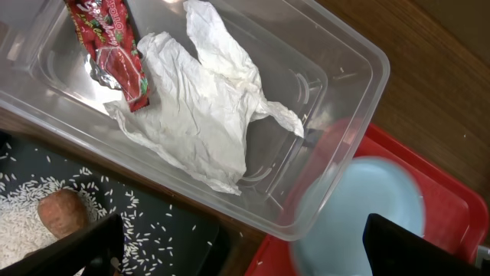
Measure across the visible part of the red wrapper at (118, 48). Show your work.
Actual size: about 4.7 cm
Edges: (90, 59), (135, 42)
Apparent size = sqrt((135 - 90)^2 + (59 - 42)^2) = 48 px
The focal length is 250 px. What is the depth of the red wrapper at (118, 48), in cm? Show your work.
Distance from the camera = focal length * actual size / apparent size = 250 * 4.7 / 48 = 24.5 cm
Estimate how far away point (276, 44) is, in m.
0.297
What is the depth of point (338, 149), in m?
0.221
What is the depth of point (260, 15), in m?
0.278
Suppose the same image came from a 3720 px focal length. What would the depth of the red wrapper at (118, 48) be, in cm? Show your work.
Distance from the camera = focal length * actual size / apparent size = 3720 * 4.7 / 48 = 364.2 cm
